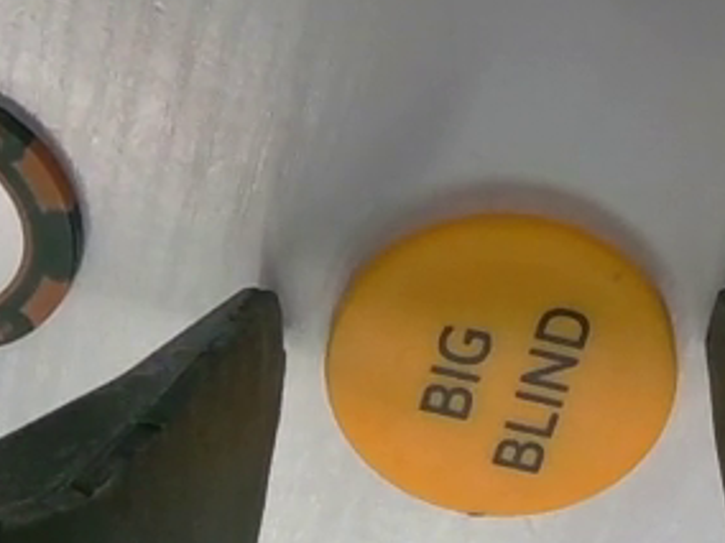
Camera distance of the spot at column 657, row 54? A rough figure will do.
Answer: 13 centimetres from the camera.
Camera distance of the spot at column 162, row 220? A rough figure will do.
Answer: 15 centimetres from the camera.
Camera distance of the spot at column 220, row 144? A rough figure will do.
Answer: 14 centimetres from the camera.
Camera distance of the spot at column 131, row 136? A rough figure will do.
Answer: 15 centimetres from the camera.
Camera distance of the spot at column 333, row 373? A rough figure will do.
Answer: 15 centimetres from the camera.
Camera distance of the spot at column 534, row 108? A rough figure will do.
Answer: 14 centimetres from the camera.
